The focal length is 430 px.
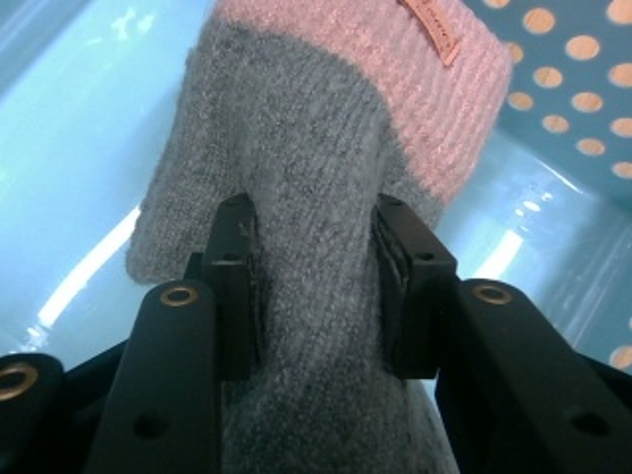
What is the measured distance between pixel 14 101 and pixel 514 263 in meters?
0.215

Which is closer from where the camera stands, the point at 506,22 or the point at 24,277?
the point at 506,22

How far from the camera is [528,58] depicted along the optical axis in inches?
5.65

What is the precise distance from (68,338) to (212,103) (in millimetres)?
109

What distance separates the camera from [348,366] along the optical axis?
0.087 metres

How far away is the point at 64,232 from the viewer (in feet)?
0.530

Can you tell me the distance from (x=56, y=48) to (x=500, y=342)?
201 mm

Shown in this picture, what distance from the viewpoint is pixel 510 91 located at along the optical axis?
0.163 meters

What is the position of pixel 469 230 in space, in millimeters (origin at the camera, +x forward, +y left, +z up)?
(178, -61, 3)

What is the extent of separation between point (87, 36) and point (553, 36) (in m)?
0.177

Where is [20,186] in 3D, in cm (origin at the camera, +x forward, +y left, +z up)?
(16.2, 11.9, 2.0)

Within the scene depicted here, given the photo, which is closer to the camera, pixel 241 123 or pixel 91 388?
pixel 91 388

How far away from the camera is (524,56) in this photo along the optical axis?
5.66 inches

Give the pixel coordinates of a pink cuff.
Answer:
(431, 99)

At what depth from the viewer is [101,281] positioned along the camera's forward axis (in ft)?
0.525

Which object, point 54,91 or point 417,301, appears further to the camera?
point 54,91

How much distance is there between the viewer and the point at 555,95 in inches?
6.04

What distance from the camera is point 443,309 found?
79 mm
